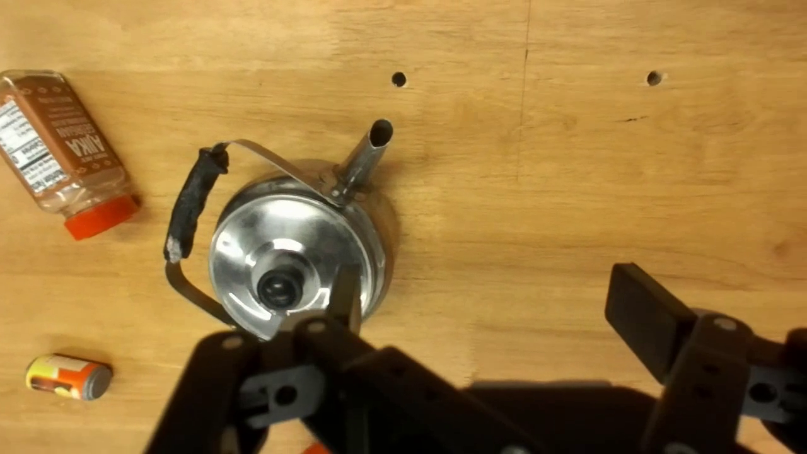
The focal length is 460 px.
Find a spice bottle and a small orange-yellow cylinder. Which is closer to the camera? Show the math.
Spice bottle: at (63, 139), depth ≈ 28.3 cm
Small orange-yellow cylinder: at (68, 377), depth ≈ 35.8 cm
Comparison: 28.3 < 35.8
Answer: spice bottle
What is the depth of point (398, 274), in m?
0.334
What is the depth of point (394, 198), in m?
0.315
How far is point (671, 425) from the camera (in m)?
0.074
